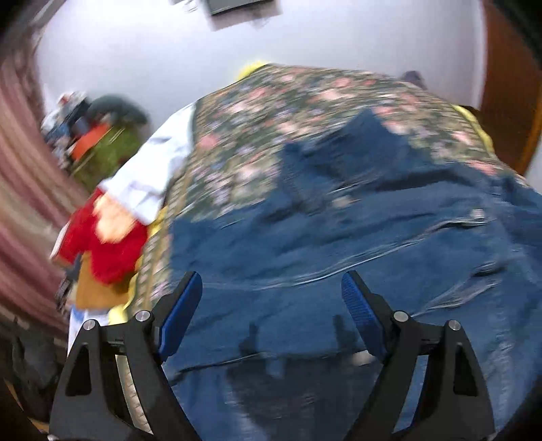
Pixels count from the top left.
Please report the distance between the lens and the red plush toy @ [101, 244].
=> 13.0 inches
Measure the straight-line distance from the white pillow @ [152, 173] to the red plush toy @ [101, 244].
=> 8.3 inches
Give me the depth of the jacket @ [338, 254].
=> 9.5 inches
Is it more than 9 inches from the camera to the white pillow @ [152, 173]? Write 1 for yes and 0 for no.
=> 1
